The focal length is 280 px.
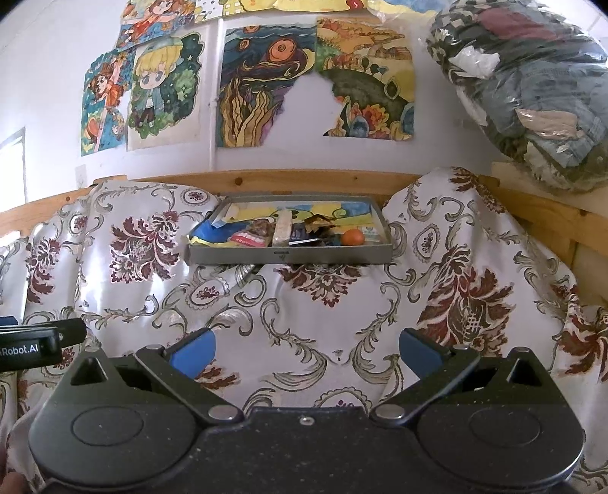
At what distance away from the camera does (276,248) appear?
0.449 m

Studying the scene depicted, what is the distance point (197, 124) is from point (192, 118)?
0.081ft

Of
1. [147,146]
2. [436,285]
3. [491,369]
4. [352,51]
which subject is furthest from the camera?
[147,146]

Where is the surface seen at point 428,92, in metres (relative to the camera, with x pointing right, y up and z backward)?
(0.322, 0.448, -0.606)

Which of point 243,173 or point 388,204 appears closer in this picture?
point 388,204

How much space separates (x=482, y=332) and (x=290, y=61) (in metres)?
0.728

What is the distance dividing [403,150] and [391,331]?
51.8 cm

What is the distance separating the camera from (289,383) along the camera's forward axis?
28.1 centimetres

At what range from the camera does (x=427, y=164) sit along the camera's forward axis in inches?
26.54

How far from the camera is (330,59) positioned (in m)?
0.596

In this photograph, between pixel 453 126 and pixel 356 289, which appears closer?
pixel 356 289

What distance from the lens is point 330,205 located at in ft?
2.144

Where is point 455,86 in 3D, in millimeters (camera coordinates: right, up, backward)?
(332, 393, -482)

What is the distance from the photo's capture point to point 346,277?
42.3 centimetres

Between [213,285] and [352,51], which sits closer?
[213,285]

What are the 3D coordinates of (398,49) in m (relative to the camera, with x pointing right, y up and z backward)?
(0.241, 0.565, -0.570)

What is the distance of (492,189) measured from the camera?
1.927 ft

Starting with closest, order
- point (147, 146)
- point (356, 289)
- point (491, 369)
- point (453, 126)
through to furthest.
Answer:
1. point (491, 369)
2. point (356, 289)
3. point (453, 126)
4. point (147, 146)

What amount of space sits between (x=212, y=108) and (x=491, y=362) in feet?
2.617

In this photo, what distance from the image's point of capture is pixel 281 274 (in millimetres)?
441

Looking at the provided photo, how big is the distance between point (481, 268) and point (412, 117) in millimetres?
499

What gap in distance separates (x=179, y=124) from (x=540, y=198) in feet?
2.945

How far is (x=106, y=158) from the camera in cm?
71.1
